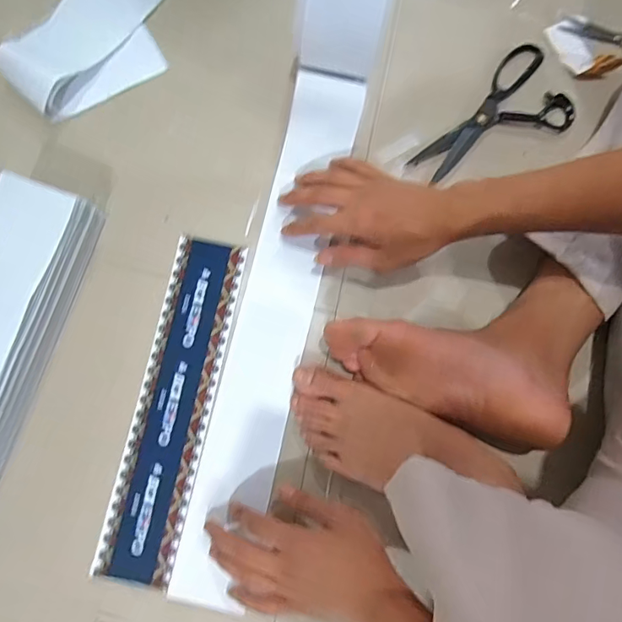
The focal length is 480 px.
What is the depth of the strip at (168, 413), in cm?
47.7
